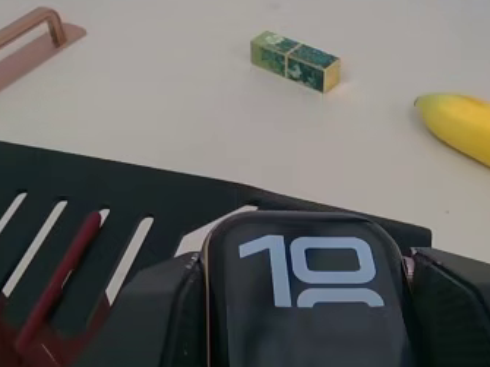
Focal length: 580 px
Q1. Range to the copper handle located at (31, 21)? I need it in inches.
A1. 18.5 in.

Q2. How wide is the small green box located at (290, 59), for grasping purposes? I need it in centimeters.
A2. 2.8 cm.

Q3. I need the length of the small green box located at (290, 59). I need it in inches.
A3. 2.9 in.

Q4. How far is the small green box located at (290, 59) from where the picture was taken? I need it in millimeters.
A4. 439 mm.

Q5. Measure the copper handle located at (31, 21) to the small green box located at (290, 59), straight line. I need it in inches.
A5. 8.5 in.

